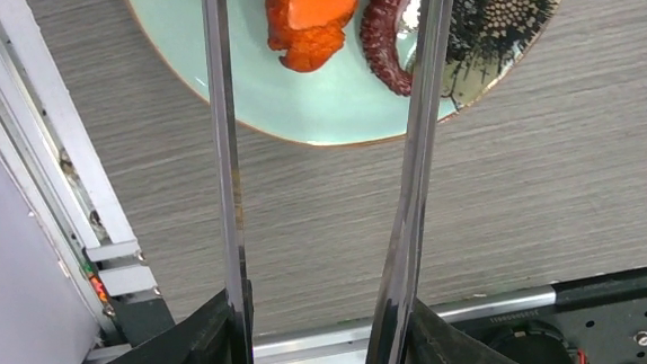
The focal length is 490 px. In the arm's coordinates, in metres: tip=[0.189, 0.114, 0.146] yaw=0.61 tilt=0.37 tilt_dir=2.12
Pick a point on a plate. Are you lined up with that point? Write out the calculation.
Plate: at (327, 107)
Going straight down, the gripper lands at: (314, 145)
Offset right in the image ≈ 0.005 m
Offset up in the image ≈ 0.027 m
Image right, in the arm's axes = (cos(yaw), sin(yaw)) = (cos(0.61), sin(0.61)) = (0.820, 0.573)
Image up, in the arm's axes = (-sin(yaw), cos(yaw)) = (-0.573, 0.820)
Move = offset right × image right + offset up × image up = 0.005 × (0.820, 0.573) + 0.027 × (-0.573, 0.820) = (-0.011, 0.025) m
New position = tip + move = (0.189, 0.114) + (-0.011, 0.025) = (0.178, 0.139) m
Distance to move = √((-0.011)² + 0.025²) = 0.027 m
Lined up (within 0.02 m)? 0.027 ≥ 0.02, so no
